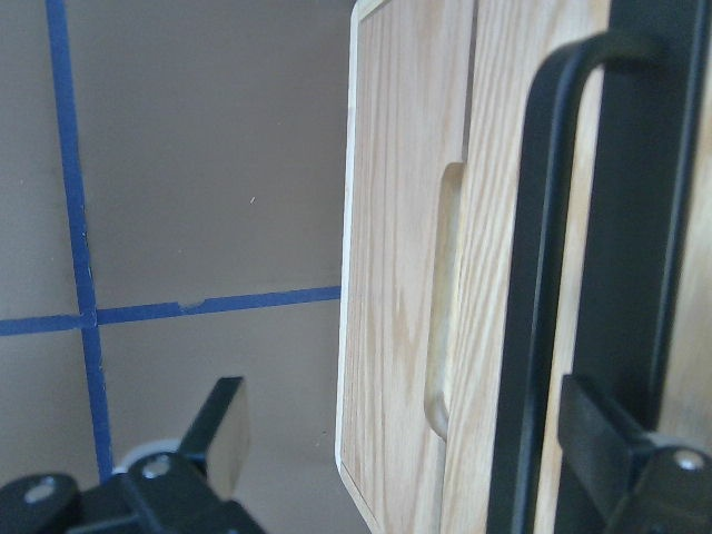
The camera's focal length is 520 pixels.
What's the sideways correction so the jaws line up with the handle at (446, 278)? That's 2.3 cm to the right.
Robot self-check: advance 6 cm in gripper direction; still short of the handle at (446, 278)? Yes.
Looking through the wrist camera, do I go up or down to face the handle at (446, 278) head-on? Shift up, then it points at the handle at (446, 278).
